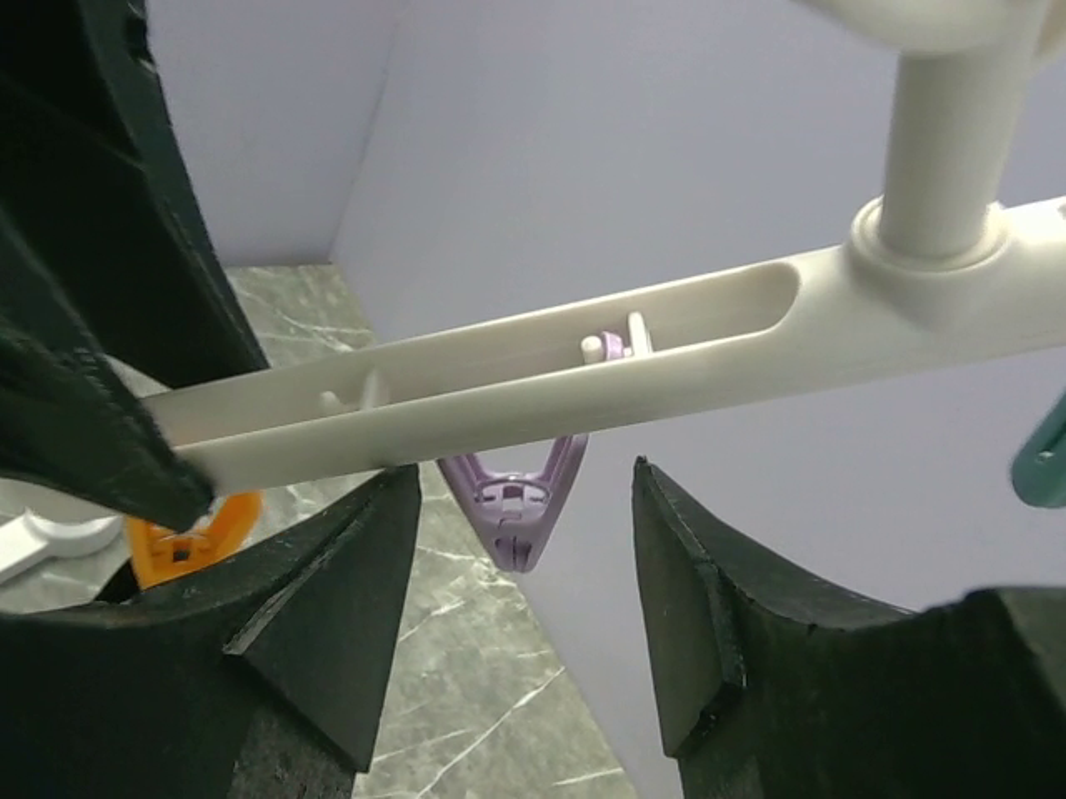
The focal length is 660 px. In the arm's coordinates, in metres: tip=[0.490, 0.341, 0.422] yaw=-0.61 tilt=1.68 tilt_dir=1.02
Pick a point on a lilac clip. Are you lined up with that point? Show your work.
Lilac clip: at (512, 508)
Where the gripper would land if lowered vertically: (522, 477)
Error right in the image ≈ 0.001 m
Error up in the image ≈ -0.003 m
Image right, in the arm's axes = (cos(yaw), sin(yaw)) = (cos(-0.61), sin(-0.61)) = (0.820, -0.573)
Image up, in the arm's axes = (-sin(yaw), cos(yaw)) = (0.573, 0.820)
Move = error right * image right + error up * image up = 0.001 * (0.820, -0.573) + (-0.003) * (0.573, 0.820) = (-0.001, -0.003) m
Target = tip + move = (0.490, 0.341) + (-0.001, -0.003) = (0.489, 0.338) m
Distance to move = sqrt((-0.001)^2 + (-0.003)^2) = 0.003 m
Lined up (within 0.02 m)? 0.003 < 0.02, so yes
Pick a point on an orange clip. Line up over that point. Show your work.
Orange clip: at (164, 556)
Where the gripper would land if lowered vertically: (522, 477)
Error right in the image ≈ -0.071 m
Error up in the image ≈ -0.006 m
Image right, in the arm's axes = (cos(yaw), sin(yaw)) = (cos(-0.61), sin(-0.61)) = (0.820, -0.573)
Image up, in the arm's axes = (-sin(yaw), cos(yaw)) = (0.573, 0.820)
Move = error right * image right + error up * image up = -0.071 * (0.820, -0.573) + (-0.006) * (0.573, 0.820) = (-0.062, 0.036) m
Target = tip + move = (0.490, 0.341) + (-0.062, 0.036) = (0.428, 0.377) m
Distance to move = sqrt((-0.062)^2 + 0.036^2) = 0.072 m
Lined up before moving (within 0.02 m)? 0.072 >= 0.02, so no
